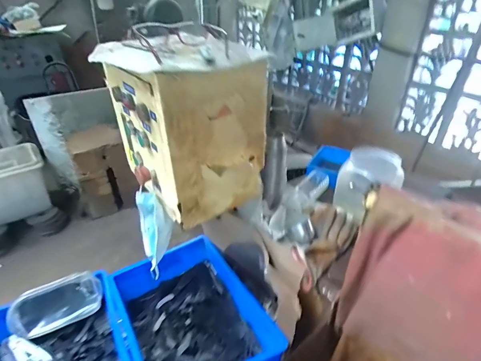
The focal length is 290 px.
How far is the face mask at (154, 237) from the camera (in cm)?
63.4
